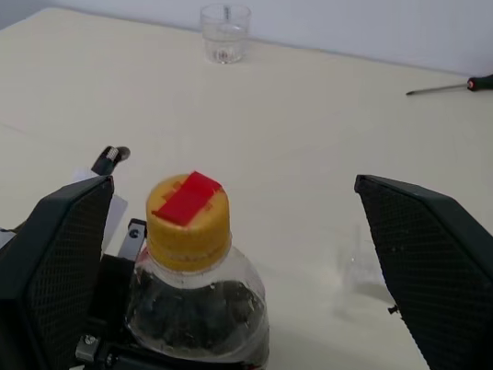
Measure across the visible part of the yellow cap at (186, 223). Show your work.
Real size ≈ 2.5 cm
Endpoints: (146, 223), (229, 223)
Size in pixels = 229 − 146 = 83 px
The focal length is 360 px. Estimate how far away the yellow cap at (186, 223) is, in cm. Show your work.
Distance = focal length × real size / size in pixels = 360 × 2.5 / 83 = 10.8 cm
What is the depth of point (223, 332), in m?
0.129
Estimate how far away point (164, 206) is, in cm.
10.8
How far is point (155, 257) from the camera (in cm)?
11.7
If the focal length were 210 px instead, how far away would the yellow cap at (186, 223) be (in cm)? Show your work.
Distance = focal length × real size / size in pixels = 210 × 2.5 / 83 = 6.3 cm
